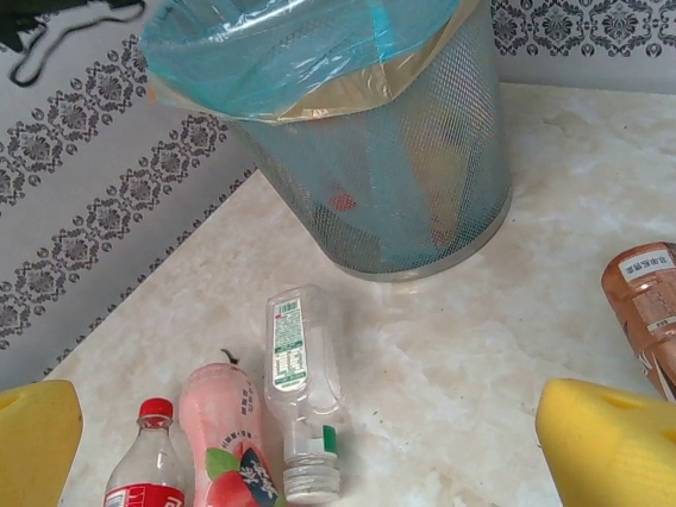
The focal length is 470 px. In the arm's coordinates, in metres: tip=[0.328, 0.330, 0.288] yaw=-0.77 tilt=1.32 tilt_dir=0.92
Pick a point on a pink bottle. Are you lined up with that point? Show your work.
Pink bottle: at (229, 436)
Where the gripper would land if lowered straight down: below the picture
Error right in the picture ~ -0.165 m
Error up in the picture ~ 0.113 m
Picture right, in the arm's axes = (cos(yaw), sin(yaw)) = (cos(-0.77), sin(-0.77)) = (0.718, -0.696)
Picture up, in the arm's axes = (-sin(yaw), cos(yaw)) = (0.696, 0.718)
Move = error right * picture right + error up * picture up = -0.165 * (0.718, -0.696) + 0.113 * (0.696, 0.718) = (-0.040, 0.196) m
Target = tip + move = (0.328, 0.330) + (-0.040, 0.196) = (0.288, 0.526) m
Distance to move = sqrt((-0.040)**2 + 0.196**2) = 0.200 m
Lined up (within 0.02 m)? 0.200 >= 0.02, so no
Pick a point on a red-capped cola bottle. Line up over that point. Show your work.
Red-capped cola bottle: at (145, 471)
Where the gripper would land if lowered straight down: below the picture
Error right in the picture ~ -0.245 m
Error up in the picture ~ 0.101 m
Picture right, in the arm's axes = (cos(yaw), sin(yaw)) = (cos(-0.77), sin(-0.77)) = (0.718, -0.696)
Picture up, in the arm's axes = (-sin(yaw), cos(yaw)) = (0.696, 0.718)
Move = error right * picture right + error up * picture up = -0.245 * (0.718, -0.696) + 0.101 * (0.696, 0.718) = (-0.106, 0.243) m
Target = tip + move = (0.328, 0.330) + (-0.106, 0.243) = (0.222, 0.573) m
Distance to move = sqrt((-0.106)**2 + 0.243**2) = 0.265 m
Lined up already (within 0.02 m)? 0.265 >= 0.02, so no
